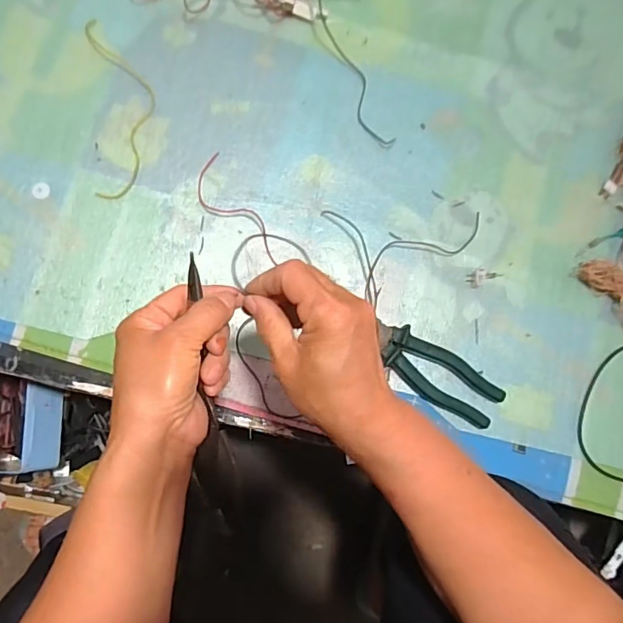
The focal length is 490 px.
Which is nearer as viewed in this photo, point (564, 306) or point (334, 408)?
point (334, 408)

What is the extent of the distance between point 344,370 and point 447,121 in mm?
416

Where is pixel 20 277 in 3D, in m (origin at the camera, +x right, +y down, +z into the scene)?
(-0.314, -0.036, 0.505)

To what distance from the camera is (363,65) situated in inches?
23.33

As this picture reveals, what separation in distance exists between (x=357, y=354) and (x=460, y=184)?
0.361m

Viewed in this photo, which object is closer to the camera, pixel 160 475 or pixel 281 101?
pixel 160 475

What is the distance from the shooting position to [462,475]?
1.032ft

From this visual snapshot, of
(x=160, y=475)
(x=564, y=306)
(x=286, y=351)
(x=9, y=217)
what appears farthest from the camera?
(x=564, y=306)

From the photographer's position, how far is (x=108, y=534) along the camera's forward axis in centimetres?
26.8

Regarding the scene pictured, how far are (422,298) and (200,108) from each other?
331 mm

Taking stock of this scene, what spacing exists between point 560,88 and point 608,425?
1.285 ft

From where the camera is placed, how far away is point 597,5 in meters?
0.636

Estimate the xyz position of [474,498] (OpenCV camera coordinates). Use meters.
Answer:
(0.099, 0.116, 0.311)

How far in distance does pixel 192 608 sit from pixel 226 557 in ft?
0.276

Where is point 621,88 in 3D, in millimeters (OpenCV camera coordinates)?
(360, -260, 617)

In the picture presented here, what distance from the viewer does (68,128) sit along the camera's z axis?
0.538m

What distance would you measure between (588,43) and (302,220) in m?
0.411

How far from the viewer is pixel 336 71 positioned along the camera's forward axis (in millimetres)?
586

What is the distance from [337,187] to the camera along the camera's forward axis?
564 millimetres

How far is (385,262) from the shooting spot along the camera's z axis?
55.0cm

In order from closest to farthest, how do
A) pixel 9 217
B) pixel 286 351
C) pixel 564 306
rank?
pixel 286 351 → pixel 9 217 → pixel 564 306

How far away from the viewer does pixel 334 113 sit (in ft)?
1.899
